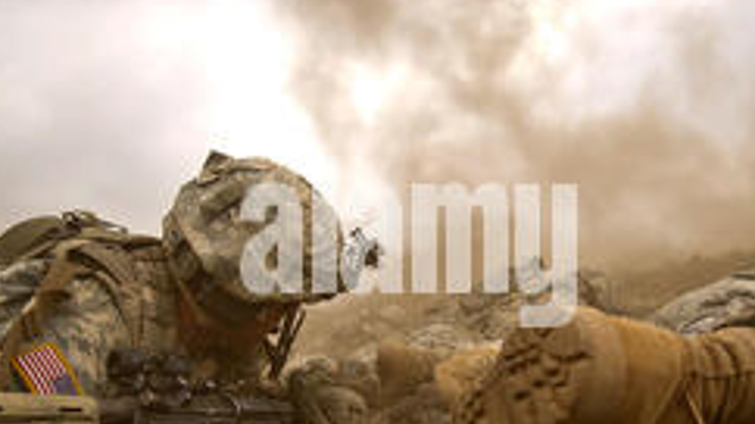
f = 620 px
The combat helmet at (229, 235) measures 25.2 cm across.
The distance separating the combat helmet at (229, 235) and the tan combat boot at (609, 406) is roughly 60.5 cm.
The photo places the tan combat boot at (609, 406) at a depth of 52.5 cm.
